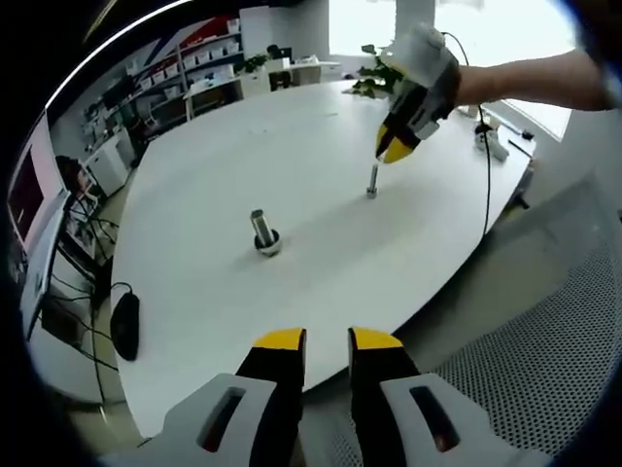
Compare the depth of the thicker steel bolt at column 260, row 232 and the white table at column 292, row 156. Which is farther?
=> white table
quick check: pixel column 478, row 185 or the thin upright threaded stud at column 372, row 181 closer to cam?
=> thin upright threaded stud at column 372, row 181
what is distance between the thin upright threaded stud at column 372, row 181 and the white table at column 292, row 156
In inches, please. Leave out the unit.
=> 8.2
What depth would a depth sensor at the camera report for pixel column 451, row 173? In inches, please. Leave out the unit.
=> 15.7
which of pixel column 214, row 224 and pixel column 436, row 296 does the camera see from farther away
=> pixel column 214, row 224
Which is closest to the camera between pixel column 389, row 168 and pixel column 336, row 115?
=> pixel column 389, row 168
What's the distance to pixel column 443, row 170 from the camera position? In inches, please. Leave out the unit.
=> 16.0
